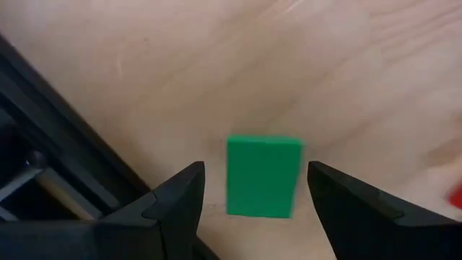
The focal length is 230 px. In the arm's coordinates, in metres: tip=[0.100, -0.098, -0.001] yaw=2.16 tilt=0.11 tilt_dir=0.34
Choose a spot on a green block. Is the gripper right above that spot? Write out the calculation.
Green block: at (263, 175)
Spot straight below the gripper: (254, 173)
Error right in the picture ~ 0.004 m
Error up in the picture ~ 0.002 m
Picture right, in the arm's axes = (cos(yaw), sin(yaw)) = (cos(2.16), sin(2.16)) = (-0.556, 0.831)
Picture up, in the arm's axes = (-sin(yaw), cos(yaw)) = (-0.831, -0.556)
Move = error right * picture right + error up * picture up = 0.004 * (-0.556, 0.831) + 0.002 * (-0.831, -0.556) = (-0.004, 0.002) m
New position = tip + move = (0.100, -0.098) + (-0.004, 0.002) = (0.096, -0.096) m
Distance to move = sqrt((-0.004)**2 + 0.002**2) = 0.004 m
Lined up (within 0.02 m)? 0.004 < 0.02, so yes
